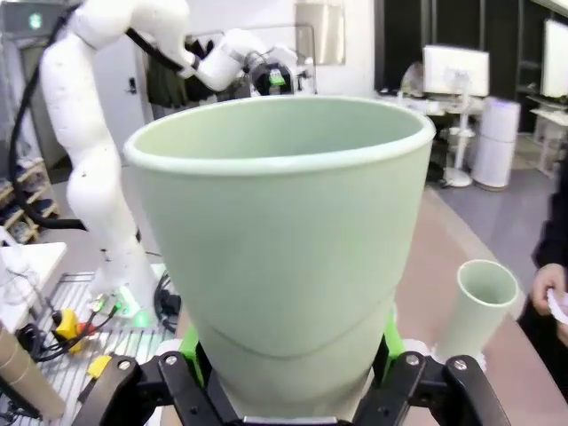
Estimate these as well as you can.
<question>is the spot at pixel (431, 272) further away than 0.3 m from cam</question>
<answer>Yes.</answer>
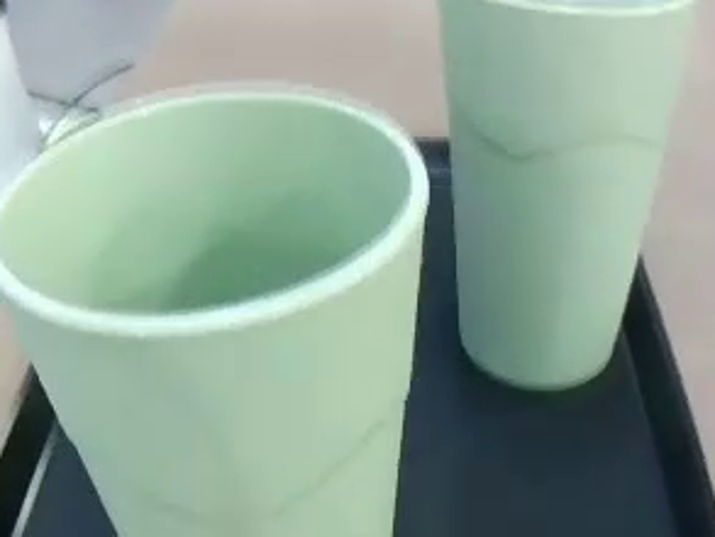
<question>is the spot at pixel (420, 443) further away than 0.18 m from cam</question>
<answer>Yes.</answer>
